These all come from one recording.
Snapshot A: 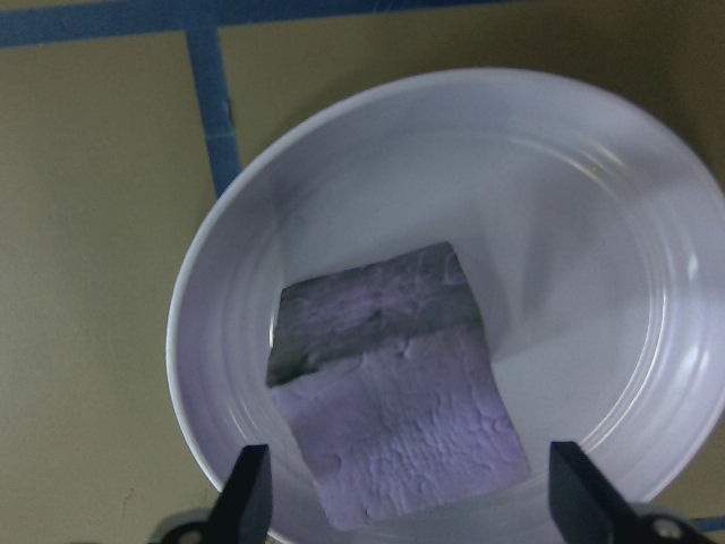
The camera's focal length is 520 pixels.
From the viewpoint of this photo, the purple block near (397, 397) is 14 centimeters away.
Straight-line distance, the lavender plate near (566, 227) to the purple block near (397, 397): 9 centimeters.
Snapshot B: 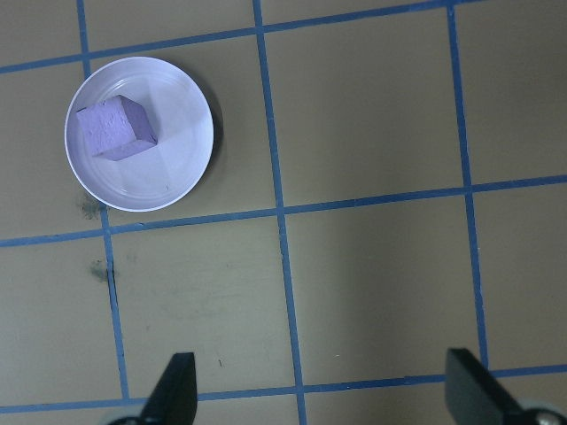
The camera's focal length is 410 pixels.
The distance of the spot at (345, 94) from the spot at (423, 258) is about 23 centimeters.
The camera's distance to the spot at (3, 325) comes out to 57 centimeters.
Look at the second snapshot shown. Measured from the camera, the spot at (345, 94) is 53 centimeters away.
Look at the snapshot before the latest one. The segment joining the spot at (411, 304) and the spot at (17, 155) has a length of 14 centimeters.
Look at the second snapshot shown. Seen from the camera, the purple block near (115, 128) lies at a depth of 49 centimeters.
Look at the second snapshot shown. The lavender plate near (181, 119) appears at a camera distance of 54 centimeters.
